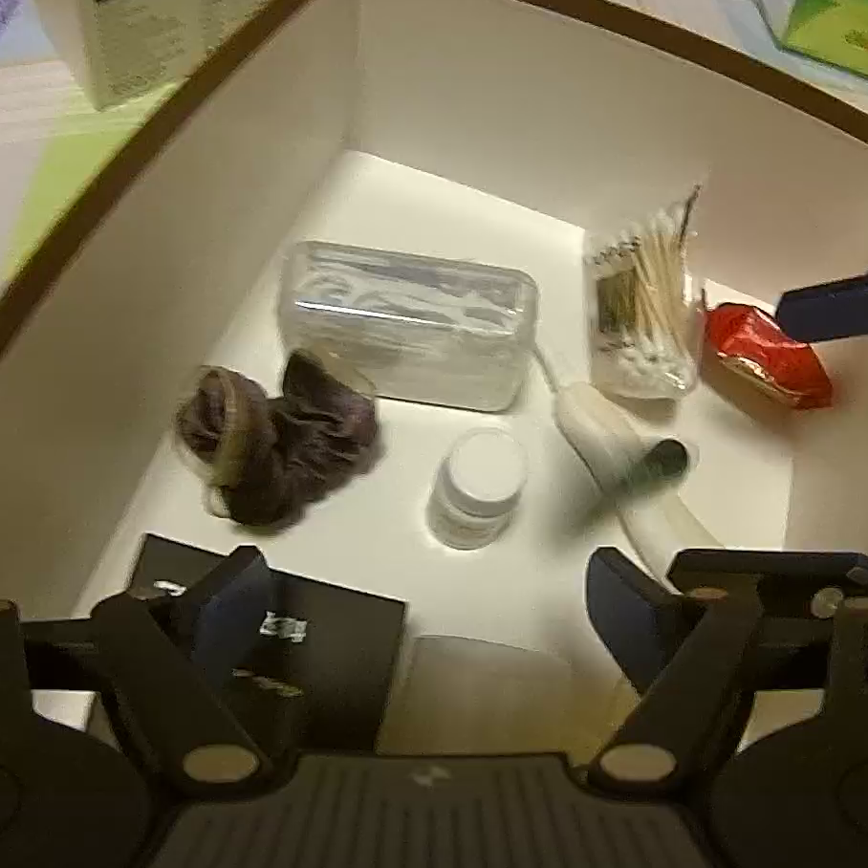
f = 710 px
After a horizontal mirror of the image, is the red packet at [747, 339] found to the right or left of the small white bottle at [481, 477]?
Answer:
left
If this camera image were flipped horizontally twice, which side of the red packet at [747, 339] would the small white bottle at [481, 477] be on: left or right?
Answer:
left
